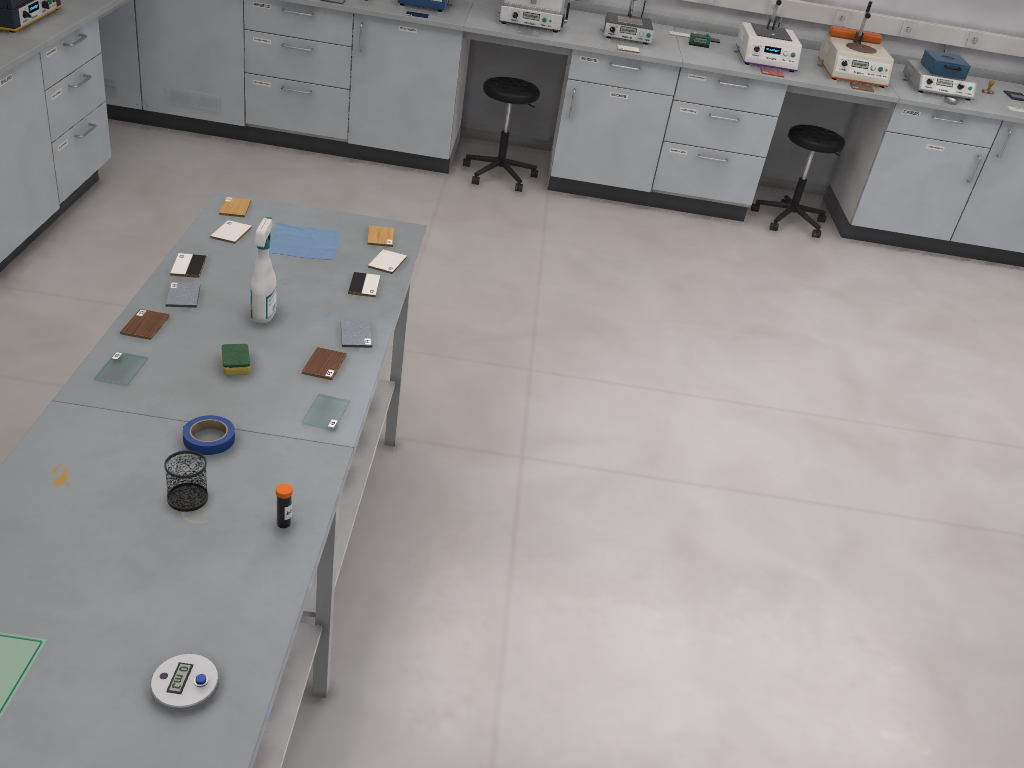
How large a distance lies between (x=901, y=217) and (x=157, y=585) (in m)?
5.068

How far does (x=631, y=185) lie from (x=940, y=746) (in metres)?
3.653

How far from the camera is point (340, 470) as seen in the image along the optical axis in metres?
2.189

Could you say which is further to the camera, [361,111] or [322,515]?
[361,111]

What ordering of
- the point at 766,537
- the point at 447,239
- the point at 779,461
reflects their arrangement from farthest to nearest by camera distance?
the point at 447,239 > the point at 779,461 > the point at 766,537

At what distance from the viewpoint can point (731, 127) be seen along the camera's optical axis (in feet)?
18.074

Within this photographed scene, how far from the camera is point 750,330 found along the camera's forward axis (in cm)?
482.7

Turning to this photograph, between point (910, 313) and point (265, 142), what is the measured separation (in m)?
3.797

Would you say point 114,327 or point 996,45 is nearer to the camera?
point 114,327

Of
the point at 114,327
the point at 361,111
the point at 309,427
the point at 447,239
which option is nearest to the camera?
the point at 309,427

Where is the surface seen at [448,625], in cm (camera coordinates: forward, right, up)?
(303.1, -19.7, -74.7)

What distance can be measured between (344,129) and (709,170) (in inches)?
83.64

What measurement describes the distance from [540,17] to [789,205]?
188.0cm

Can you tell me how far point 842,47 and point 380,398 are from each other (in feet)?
11.826

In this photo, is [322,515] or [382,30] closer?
[322,515]

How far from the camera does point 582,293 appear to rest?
4892mm

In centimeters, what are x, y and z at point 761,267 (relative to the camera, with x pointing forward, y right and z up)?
(542.7, 138.2, 64.5)

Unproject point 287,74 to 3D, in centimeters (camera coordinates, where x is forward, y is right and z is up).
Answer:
(551.4, -126.4, 174.2)

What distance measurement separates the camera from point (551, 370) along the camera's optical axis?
428.2 centimetres

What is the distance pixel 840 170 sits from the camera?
241.37 inches

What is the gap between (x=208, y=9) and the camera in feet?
17.526

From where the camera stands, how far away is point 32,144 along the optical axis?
4.245 m

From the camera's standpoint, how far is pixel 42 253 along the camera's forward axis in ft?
14.685
